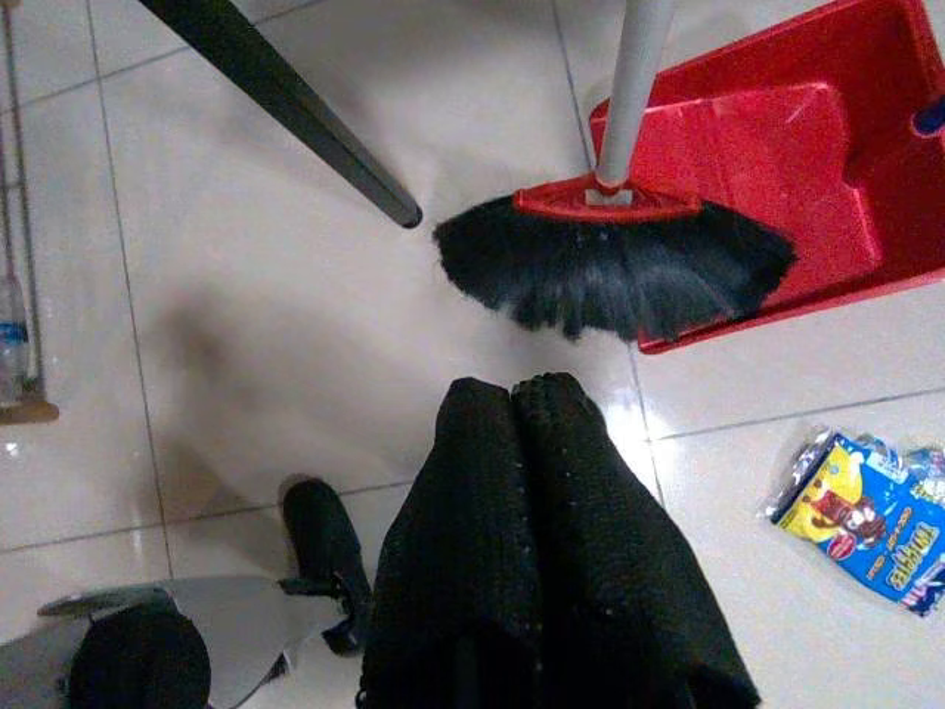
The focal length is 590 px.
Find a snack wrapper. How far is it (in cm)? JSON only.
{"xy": [873, 517], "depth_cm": 53.9}
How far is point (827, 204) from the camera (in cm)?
56.3
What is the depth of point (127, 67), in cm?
70.5
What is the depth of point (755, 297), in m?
0.572
